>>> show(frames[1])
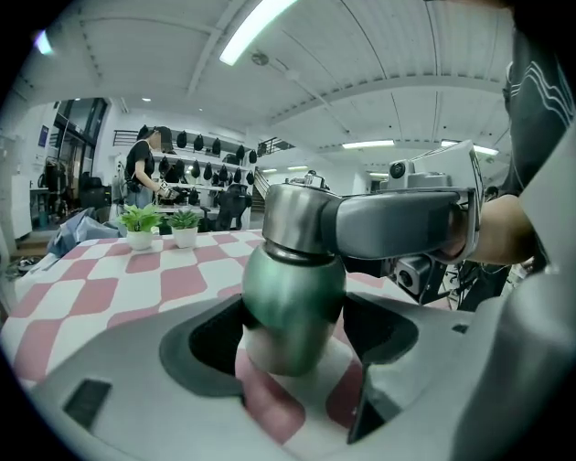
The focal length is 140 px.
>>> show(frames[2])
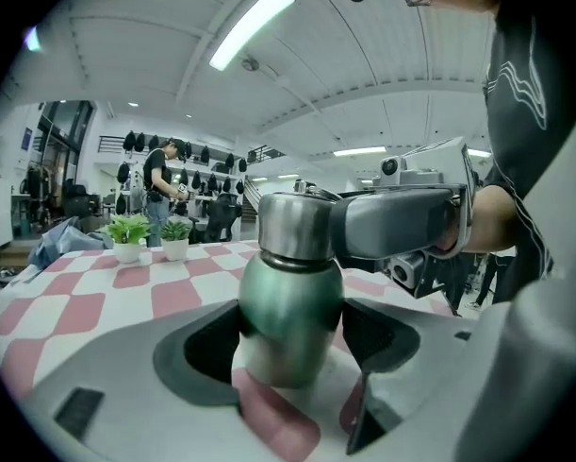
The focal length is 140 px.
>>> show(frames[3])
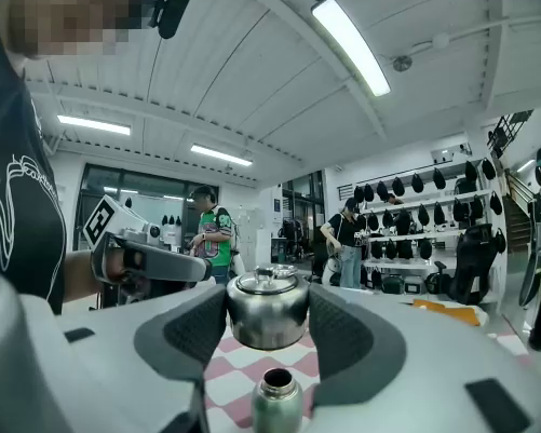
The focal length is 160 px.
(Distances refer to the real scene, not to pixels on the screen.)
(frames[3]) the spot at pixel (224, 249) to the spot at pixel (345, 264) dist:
144.3 cm
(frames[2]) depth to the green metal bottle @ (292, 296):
7.5 cm
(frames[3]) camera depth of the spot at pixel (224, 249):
146.2 cm
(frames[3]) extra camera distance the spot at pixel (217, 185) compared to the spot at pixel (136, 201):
119.4 cm
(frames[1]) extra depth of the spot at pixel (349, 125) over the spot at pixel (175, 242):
217.1 cm
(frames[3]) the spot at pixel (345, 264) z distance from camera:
189.3 cm
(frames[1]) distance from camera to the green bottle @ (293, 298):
7.5 cm
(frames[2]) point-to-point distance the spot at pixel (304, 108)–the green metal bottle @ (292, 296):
300.2 cm
